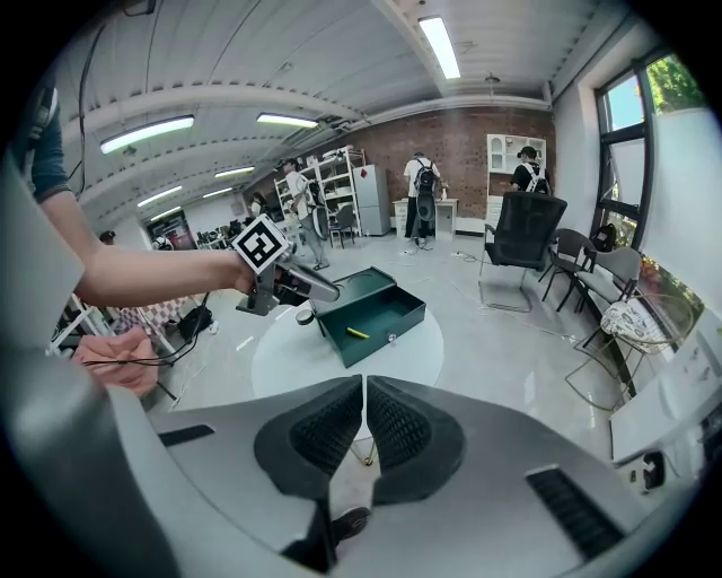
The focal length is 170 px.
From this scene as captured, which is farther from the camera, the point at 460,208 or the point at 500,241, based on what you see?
the point at 460,208

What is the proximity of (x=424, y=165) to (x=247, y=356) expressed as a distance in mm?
3622

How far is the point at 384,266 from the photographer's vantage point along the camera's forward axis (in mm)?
2461

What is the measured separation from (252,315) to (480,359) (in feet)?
7.812

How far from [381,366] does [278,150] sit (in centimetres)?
623.3

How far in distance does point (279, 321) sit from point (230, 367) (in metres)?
1.311

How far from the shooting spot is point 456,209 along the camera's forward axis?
310.2cm

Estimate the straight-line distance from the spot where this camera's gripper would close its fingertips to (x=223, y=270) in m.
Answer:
0.248

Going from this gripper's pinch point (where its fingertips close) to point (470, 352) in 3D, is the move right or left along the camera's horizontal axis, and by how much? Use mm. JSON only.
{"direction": "right", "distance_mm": 784}

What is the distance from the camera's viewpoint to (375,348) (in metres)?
0.373

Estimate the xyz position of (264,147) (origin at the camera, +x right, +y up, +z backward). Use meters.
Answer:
(-2.800, 4.080, -3.623)

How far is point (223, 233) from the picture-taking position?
498.1 centimetres

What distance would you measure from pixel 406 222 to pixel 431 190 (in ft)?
2.649

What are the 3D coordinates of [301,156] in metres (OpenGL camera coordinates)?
(-1.893, 4.154, -4.336)

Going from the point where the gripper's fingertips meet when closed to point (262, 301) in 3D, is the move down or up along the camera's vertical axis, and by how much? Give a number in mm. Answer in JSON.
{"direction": "up", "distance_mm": 34}

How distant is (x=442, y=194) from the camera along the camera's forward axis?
3154 millimetres

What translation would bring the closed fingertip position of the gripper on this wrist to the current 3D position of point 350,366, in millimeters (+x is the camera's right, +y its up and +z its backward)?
(-21, -113, -251)

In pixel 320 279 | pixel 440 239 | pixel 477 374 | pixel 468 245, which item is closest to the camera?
pixel 320 279

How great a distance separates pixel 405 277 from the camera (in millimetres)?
2120

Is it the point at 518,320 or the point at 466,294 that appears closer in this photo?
the point at 518,320

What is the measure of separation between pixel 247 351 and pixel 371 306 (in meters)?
1.544

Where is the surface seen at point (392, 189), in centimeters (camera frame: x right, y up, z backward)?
(69.2, 242.8, -371.7)

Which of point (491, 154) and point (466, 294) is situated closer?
point (466, 294)

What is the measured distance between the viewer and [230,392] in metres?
1.037

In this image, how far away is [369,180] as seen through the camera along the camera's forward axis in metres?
3.314

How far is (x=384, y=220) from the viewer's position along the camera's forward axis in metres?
3.847

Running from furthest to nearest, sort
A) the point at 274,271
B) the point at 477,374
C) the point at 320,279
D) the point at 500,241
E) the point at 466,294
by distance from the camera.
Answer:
1. the point at 466,294
2. the point at 500,241
3. the point at 477,374
4. the point at 320,279
5. the point at 274,271
